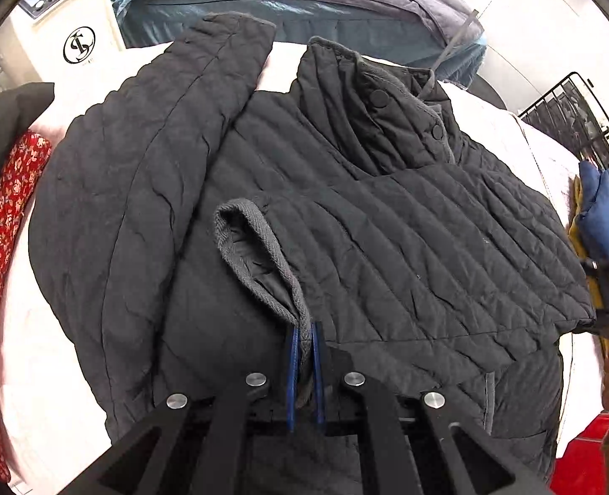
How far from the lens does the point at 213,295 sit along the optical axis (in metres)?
0.15

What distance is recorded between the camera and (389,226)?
0.553ft

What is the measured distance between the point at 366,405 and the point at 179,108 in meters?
0.24

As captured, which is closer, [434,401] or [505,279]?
[434,401]

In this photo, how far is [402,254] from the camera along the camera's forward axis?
0.16 metres

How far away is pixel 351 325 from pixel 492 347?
0.11 meters

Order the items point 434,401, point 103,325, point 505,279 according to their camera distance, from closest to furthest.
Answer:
point 434,401, point 103,325, point 505,279

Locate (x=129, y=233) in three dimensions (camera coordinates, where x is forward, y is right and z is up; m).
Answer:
(0.141, -0.115, 0.011)

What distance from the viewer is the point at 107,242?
13.6 centimetres

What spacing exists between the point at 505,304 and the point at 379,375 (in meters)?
0.12

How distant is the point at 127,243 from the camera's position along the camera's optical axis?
0.455ft

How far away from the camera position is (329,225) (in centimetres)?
16.5

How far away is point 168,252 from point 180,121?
11.0cm

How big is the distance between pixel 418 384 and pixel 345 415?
3.76 inches

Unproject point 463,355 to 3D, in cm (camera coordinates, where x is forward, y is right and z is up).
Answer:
(14.1, 11.0, -7.3)

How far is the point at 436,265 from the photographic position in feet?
0.52

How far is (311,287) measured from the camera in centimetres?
14.9

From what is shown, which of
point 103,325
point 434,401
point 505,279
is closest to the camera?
point 434,401

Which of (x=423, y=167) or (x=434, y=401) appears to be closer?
(x=434, y=401)

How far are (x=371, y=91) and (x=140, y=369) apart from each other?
0.26 m

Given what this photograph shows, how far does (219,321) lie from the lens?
142 mm

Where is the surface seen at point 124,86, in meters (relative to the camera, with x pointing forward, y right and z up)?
(0.181, -0.187, 0.173)

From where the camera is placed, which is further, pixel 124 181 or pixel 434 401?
pixel 124 181
